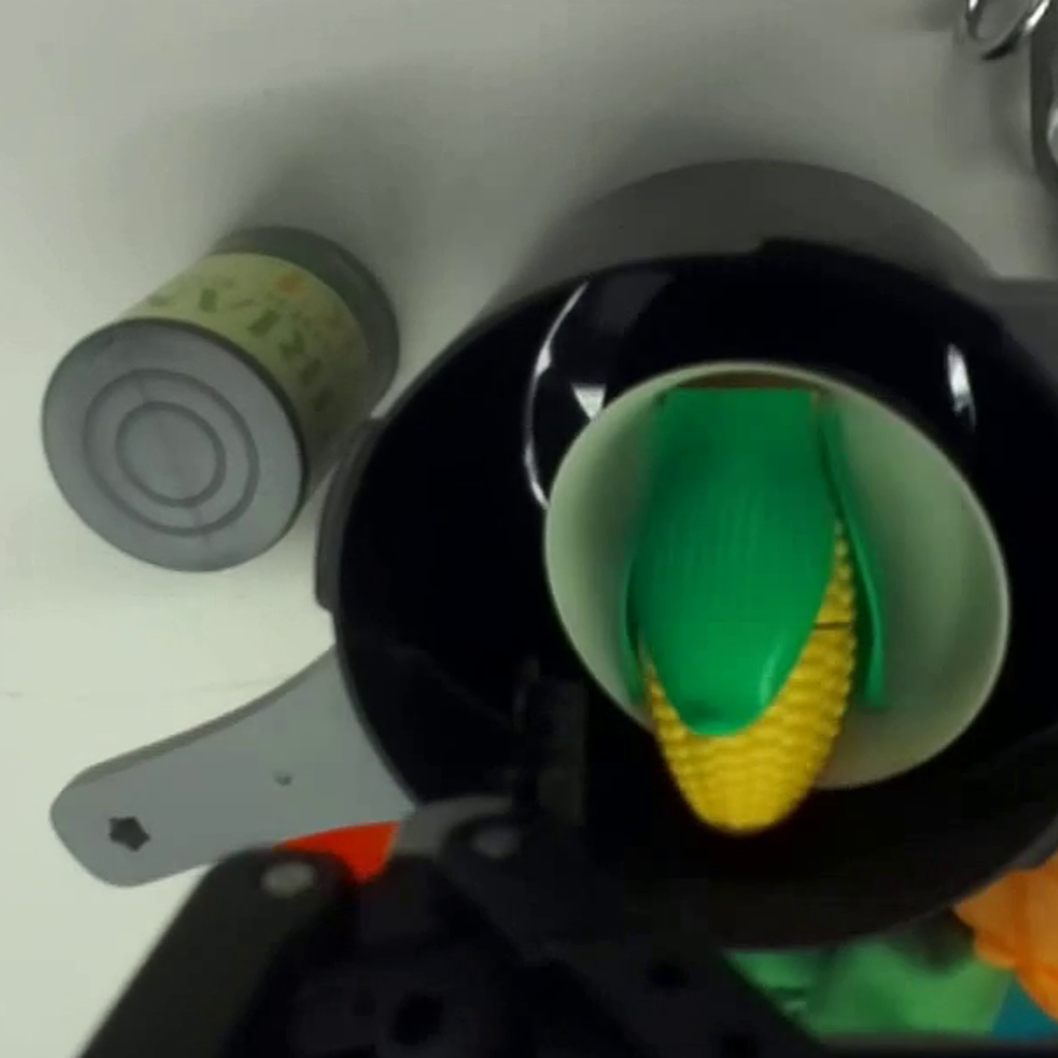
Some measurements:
Q1. To retreat from the toy corn cob, should a gripper at the image's centre head left or right in the picture?
A1. left

Q2. Would the toy corn cob be cut away before the middle if you cropped the photo bit by bit from its left side?
A2. no

